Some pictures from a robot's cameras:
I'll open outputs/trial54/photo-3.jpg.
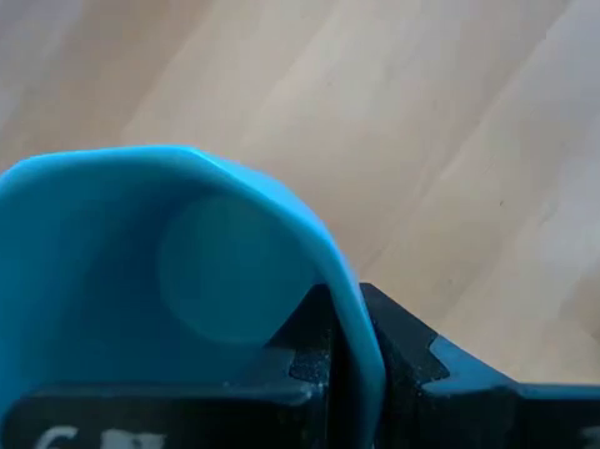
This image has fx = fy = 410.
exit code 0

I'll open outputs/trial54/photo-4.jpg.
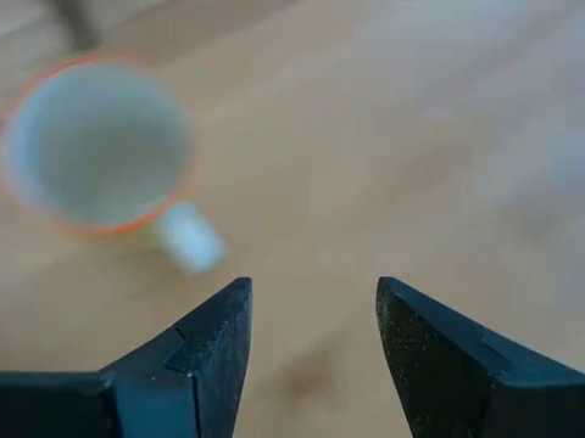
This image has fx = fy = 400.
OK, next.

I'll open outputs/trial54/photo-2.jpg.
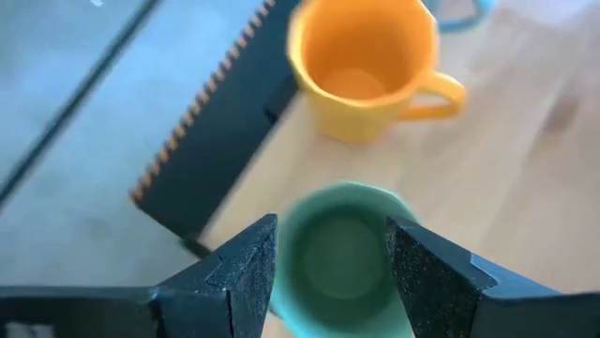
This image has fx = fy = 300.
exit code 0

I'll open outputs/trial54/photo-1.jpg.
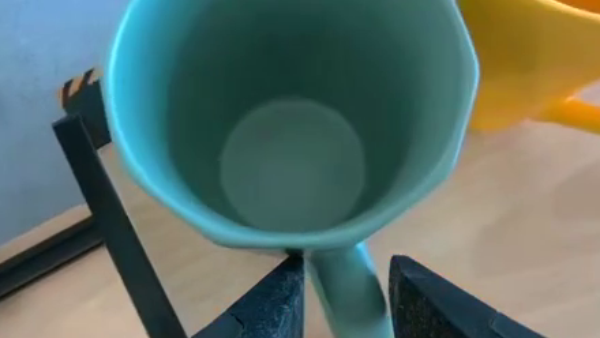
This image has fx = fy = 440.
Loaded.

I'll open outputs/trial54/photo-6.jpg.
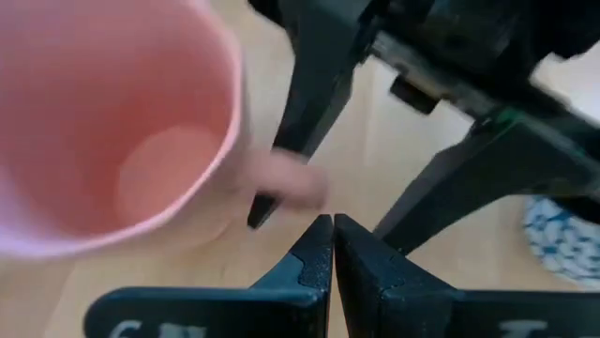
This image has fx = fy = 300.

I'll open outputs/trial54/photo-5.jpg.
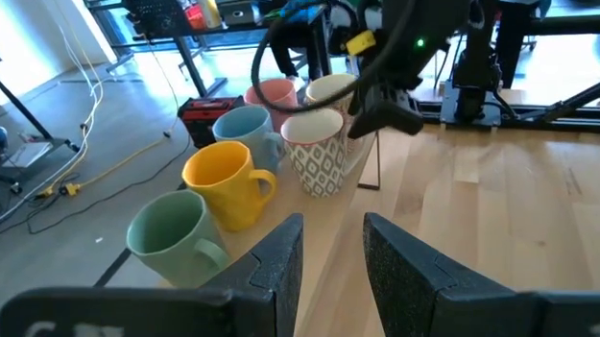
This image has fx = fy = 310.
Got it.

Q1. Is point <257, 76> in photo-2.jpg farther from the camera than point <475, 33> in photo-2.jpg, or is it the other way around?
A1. point <257, 76> in photo-2.jpg

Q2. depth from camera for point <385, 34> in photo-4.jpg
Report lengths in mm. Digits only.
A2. 357

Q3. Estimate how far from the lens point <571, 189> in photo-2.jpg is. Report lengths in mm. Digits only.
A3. 329

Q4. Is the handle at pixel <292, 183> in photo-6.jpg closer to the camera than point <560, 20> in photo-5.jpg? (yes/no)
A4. Yes.

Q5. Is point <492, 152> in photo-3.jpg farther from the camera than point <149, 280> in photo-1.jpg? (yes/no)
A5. Yes.

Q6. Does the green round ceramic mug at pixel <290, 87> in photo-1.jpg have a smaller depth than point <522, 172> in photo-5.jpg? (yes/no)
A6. Yes.

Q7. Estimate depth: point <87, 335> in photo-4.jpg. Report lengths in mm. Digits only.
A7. 252

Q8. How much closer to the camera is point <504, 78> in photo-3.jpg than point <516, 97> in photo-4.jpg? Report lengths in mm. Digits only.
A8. 168

